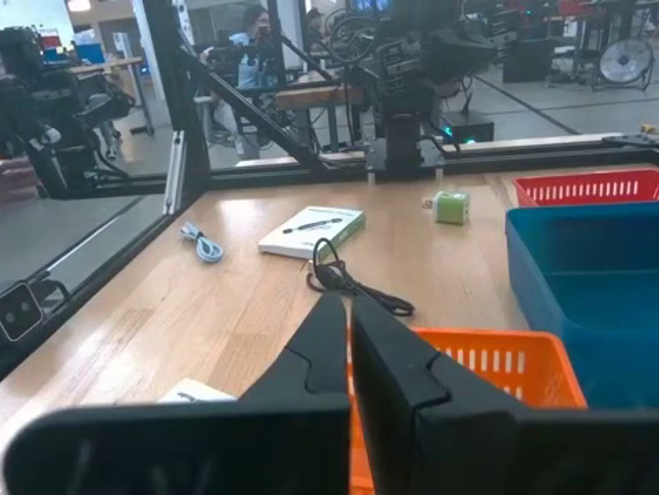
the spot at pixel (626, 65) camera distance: 4290 mm
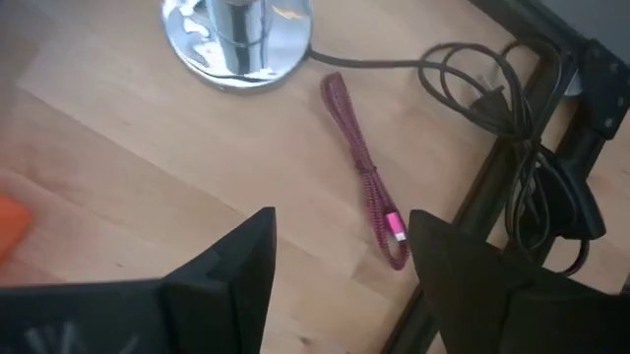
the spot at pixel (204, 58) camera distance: 206 mm
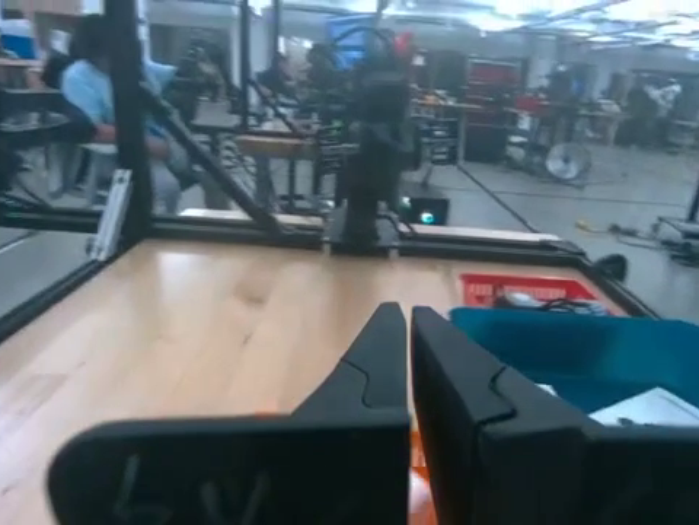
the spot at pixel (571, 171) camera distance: 4545 mm
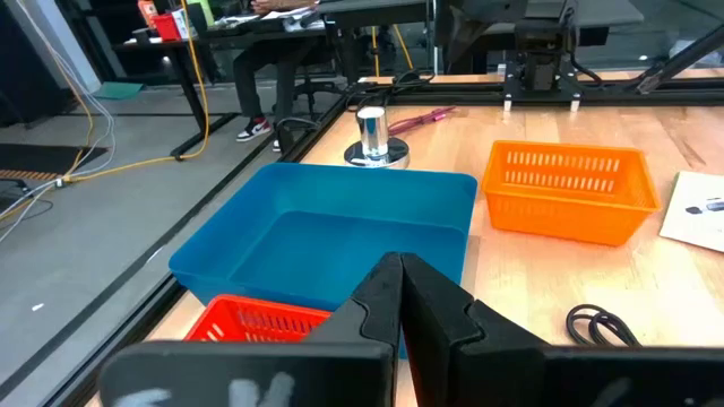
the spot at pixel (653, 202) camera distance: 321 mm
